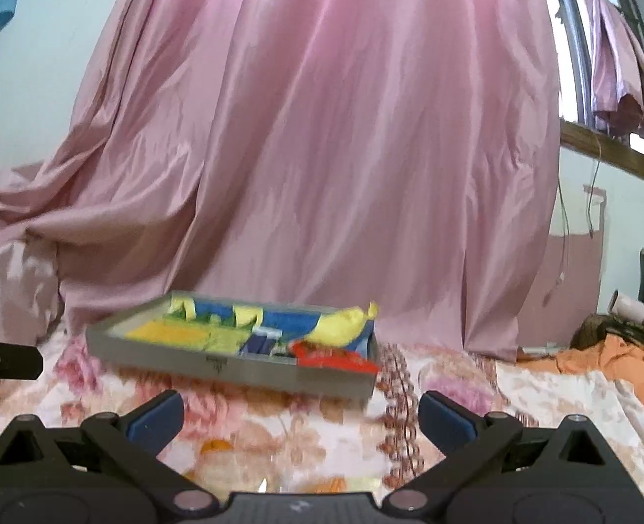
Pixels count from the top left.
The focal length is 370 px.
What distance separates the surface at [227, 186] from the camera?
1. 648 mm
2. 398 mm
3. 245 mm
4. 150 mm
1

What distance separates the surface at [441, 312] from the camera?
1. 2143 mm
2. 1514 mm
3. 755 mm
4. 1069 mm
3

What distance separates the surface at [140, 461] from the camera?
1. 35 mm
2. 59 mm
2

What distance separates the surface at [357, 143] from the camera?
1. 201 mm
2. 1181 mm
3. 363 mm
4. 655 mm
4

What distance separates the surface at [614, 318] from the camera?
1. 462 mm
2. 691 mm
2

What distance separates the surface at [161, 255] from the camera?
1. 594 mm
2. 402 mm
1

